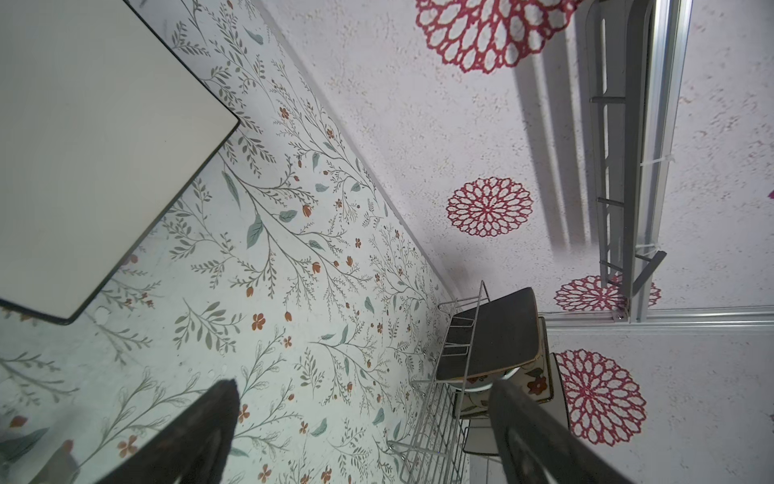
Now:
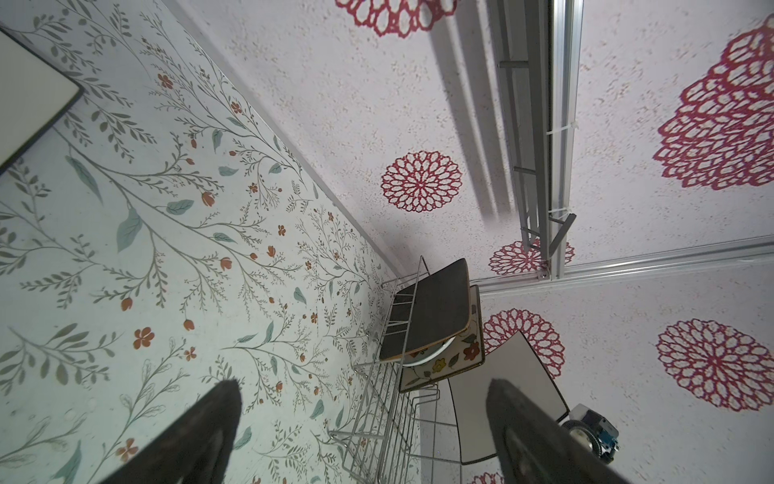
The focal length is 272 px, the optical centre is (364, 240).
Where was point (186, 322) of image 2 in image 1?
[286, 314]
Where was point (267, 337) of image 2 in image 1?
[342, 339]
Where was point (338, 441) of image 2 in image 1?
[395, 453]
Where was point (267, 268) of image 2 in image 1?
[346, 275]
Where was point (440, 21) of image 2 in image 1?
[525, 58]
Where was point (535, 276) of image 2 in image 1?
[609, 316]
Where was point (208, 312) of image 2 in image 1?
[301, 308]
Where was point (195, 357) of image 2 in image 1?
[291, 345]
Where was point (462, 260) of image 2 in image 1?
[529, 289]
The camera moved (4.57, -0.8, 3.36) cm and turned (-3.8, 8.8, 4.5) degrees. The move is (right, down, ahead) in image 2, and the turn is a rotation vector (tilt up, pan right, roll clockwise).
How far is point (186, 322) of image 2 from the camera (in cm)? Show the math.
Match in image 1: (286, 314)
Lens distortion: small
Without the rotation = (286, 314) rotated by (3.8, -8.8, -4.5) degrees = (246, 306)
Parallax in x = 246 − 186 = 60 px
Pixels from centre = 246 − 364 = -118 px
Depth = (focal length × move right − pixels from centre × move ahead) ÷ parallax = (272 × 4.57 − (-118) × 3.36) ÷ 60 = (1243.04 − (-396.48)) ÷ 60 = 1639.52 ÷ 60 = 27.3 cm
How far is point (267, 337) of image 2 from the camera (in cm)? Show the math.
Match in image 1: (342, 339)
Lens distortion: small
Without the rotation = (342, 339) rotated by (3.8, -8.8, -4.5) degrees = (307, 324)
Parallax in x = 307 − 267 = 40 px
Pixels from centre = 307 − 364 = -57 px
Depth = (focal length × move right − pixels from centre × move ahead) ÷ parallax = (272 × 4.57 − (-57) × 3.36) ÷ 40 = (1243.04 − (-191.52)) ÷ 40 = 1434.56 ÷ 40 = 35.9 cm
